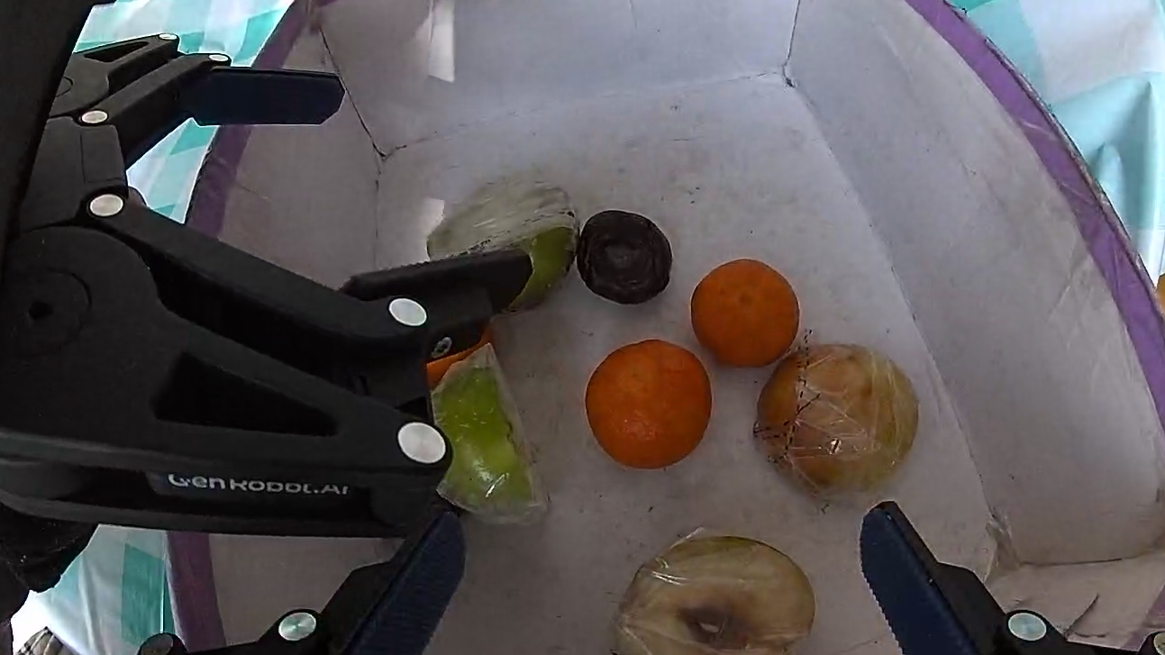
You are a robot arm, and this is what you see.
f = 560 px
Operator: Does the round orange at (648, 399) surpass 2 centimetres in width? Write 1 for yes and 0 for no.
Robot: 1
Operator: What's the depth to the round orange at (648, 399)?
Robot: 0.179 metres.
